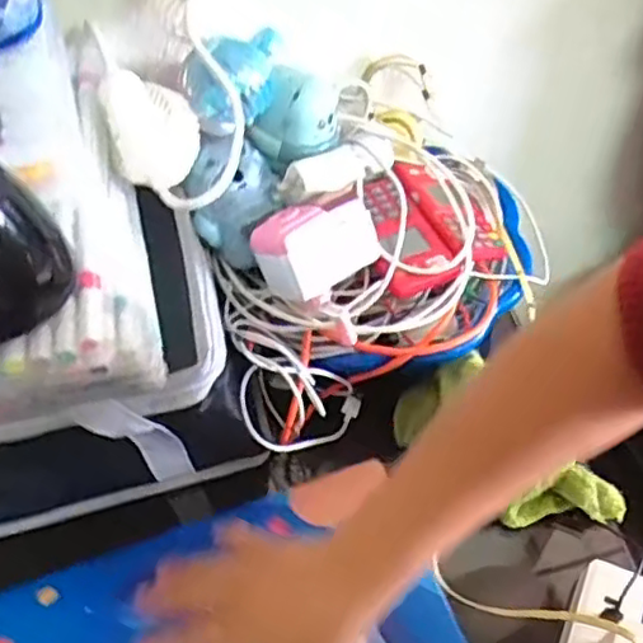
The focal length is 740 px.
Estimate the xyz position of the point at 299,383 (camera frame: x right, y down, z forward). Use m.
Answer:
(-0.015, 0.045, 0.536)

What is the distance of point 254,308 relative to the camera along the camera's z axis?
22.85 inches

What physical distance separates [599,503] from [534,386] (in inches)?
10.53

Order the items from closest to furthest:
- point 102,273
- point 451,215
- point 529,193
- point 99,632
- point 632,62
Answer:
point 102,273 < point 99,632 < point 451,215 < point 632,62 < point 529,193

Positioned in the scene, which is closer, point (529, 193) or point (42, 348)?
point (42, 348)

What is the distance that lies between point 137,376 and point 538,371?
0.25 m

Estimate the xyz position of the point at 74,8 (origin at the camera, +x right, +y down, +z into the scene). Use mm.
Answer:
(-187, -236, 612)

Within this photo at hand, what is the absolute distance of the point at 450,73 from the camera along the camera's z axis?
87.1 cm

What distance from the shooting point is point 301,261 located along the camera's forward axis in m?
0.54

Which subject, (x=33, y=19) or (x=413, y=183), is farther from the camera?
(x=413, y=183)

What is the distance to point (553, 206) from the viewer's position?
36.66 inches

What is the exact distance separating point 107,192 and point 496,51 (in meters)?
0.51

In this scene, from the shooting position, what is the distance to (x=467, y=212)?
608mm

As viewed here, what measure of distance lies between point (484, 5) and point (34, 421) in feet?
1.97

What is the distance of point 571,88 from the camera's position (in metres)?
0.81

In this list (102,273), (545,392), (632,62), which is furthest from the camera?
(632,62)

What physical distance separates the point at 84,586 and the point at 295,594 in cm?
21.2

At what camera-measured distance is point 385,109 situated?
2.287 ft

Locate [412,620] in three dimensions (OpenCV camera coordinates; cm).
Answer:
(6.1, 20.1, 47.9)

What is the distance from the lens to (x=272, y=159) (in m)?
0.60

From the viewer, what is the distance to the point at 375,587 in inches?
15.37

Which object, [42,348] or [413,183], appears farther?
[413,183]

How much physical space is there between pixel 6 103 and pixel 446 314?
324 millimetres
